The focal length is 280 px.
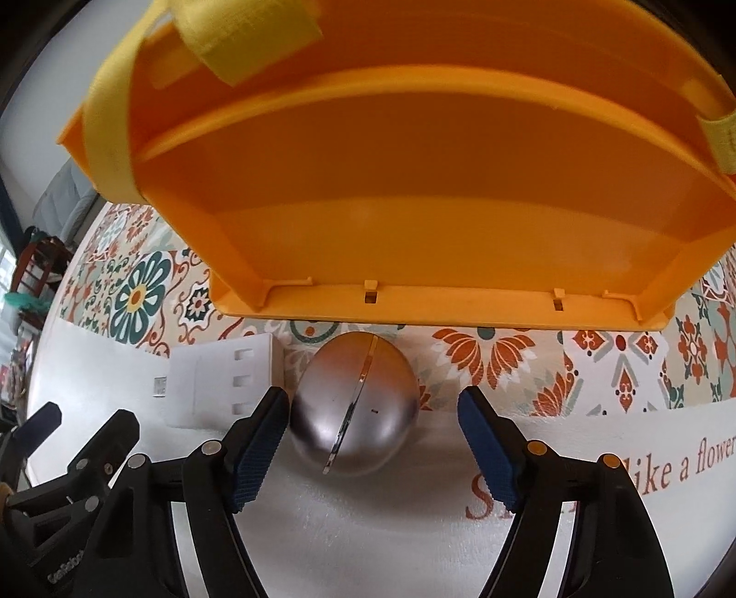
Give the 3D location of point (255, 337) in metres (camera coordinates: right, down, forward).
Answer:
(-0.060, 0.010, 0.137)

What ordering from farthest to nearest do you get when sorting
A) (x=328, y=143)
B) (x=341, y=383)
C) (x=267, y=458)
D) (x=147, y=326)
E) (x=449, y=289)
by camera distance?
(x=147, y=326)
(x=449, y=289)
(x=341, y=383)
(x=267, y=458)
(x=328, y=143)

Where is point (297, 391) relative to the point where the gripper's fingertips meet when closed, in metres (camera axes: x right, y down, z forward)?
(-0.033, -0.005, -0.015)

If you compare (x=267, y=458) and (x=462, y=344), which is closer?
(x=267, y=458)

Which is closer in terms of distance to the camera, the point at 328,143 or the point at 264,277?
the point at 328,143

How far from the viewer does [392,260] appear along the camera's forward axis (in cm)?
11.8

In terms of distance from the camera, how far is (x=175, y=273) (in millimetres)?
193

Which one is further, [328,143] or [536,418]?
[536,418]

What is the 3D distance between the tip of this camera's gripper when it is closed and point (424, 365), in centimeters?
2.8

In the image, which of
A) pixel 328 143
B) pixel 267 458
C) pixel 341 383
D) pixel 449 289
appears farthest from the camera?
pixel 449 289

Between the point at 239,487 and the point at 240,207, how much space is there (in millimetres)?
94

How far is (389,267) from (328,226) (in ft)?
0.114

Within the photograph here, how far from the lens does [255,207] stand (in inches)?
3.61

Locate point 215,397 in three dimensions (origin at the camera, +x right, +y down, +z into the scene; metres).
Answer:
(-0.081, 0.041, 0.126)

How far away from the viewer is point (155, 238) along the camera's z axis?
22.4 centimetres

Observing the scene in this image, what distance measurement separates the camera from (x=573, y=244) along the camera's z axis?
0.292ft

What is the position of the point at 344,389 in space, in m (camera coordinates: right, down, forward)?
(-0.011, 0.028, 0.106)

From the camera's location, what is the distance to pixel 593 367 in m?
0.119

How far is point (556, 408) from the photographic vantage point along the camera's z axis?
0.377 feet

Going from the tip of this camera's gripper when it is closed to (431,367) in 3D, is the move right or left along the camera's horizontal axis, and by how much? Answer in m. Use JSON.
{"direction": "right", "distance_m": 0.028}

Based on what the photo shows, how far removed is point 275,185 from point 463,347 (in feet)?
0.364

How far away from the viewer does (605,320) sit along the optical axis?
4.47 inches

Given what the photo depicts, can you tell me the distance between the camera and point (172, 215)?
0.076 m

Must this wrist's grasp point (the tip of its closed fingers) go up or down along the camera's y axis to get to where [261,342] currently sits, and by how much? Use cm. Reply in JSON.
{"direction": "up", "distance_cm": 2.4}

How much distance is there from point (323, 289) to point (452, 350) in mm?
71

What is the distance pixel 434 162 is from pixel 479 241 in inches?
1.61

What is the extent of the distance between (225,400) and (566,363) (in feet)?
0.582
